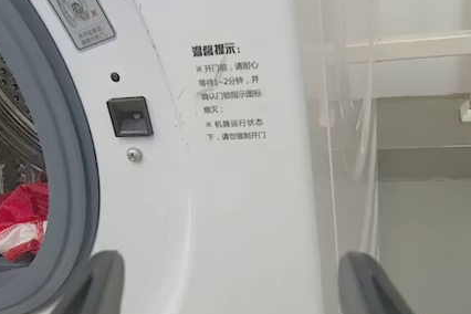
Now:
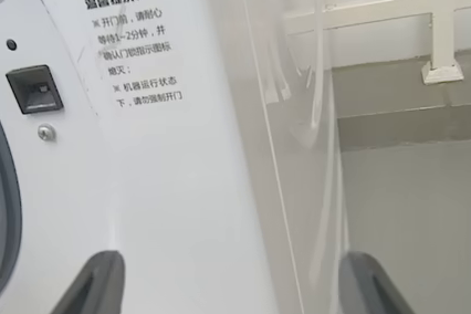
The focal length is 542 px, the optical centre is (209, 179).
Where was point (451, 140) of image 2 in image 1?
out of view
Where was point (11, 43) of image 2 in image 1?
[115, 75]
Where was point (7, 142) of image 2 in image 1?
[96, 158]
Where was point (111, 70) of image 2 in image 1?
[206, 108]
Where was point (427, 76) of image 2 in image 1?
[465, 115]
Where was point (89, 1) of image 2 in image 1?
[195, 50]
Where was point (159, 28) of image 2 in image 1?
[254, 77]
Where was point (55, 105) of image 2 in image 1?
[146, 132]
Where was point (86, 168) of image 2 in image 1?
[165, 188]
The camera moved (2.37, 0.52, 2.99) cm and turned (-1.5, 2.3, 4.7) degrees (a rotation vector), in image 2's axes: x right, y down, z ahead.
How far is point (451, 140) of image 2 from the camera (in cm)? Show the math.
Match in image 1: out of view, so can't triangulate
Depth ≈ 90.7 cm
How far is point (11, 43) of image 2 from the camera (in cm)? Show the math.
Match in image 1: (115, 75)
Lens distortion: small
Corrected for the turn = (115, 75) rotated by (1.5, -2.3, -4.7) degrees = (83, 68)
Shift in x = 83 - 11 = 72 px
Pixels from centre = 83 - 209 = -126 px
Depth = (focal length * move right - pixels from centre * move ahead) / shift = (542 * 2.37 - (-126) * 2.99) / 72 = (1284.54 - (-376.74)) / 72 = 1661.28 / 72 = 23.1 cm
